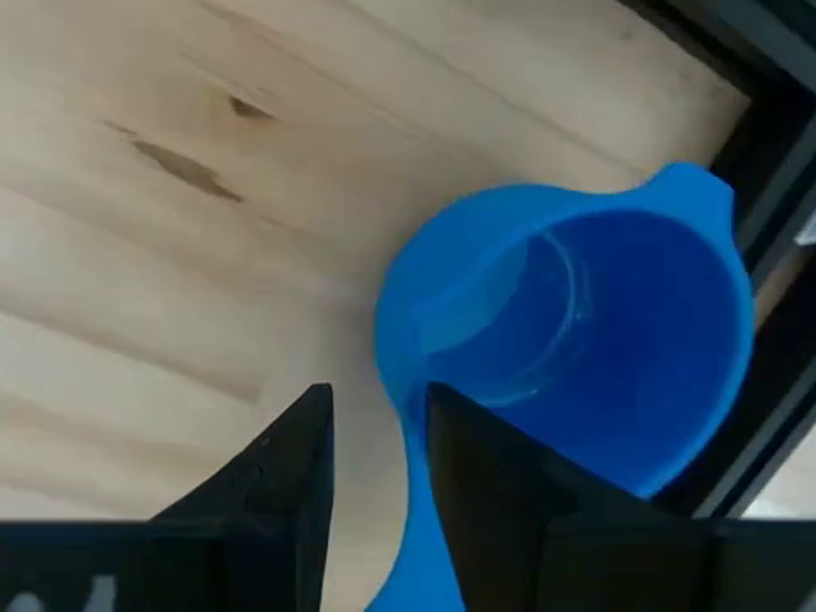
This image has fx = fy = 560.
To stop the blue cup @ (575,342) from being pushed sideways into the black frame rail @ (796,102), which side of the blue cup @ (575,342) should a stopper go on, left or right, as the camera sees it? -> right
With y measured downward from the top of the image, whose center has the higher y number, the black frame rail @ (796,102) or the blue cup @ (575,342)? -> the blue cup
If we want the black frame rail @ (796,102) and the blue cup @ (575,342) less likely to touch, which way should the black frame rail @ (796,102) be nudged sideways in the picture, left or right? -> right
